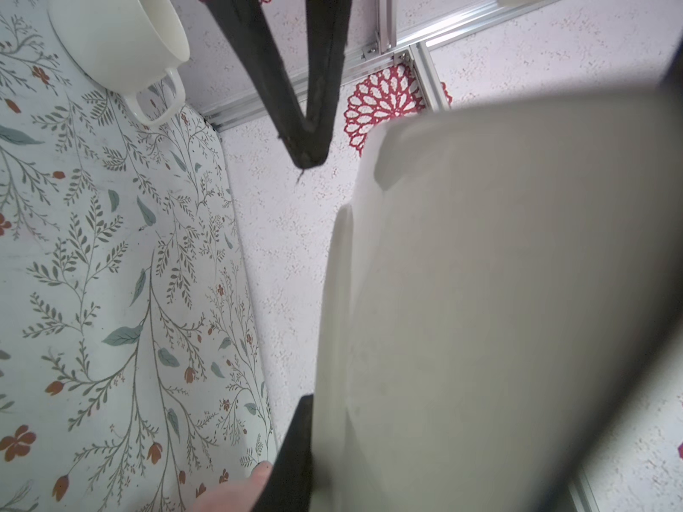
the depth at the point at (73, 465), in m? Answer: ~0.191 m
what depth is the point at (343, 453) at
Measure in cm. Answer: ~7.1 cm
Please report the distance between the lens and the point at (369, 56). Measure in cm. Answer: ~55.5 cm
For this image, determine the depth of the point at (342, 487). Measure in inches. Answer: ~2.6 in
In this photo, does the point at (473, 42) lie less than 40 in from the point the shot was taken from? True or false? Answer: true
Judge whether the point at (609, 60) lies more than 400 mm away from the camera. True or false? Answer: true
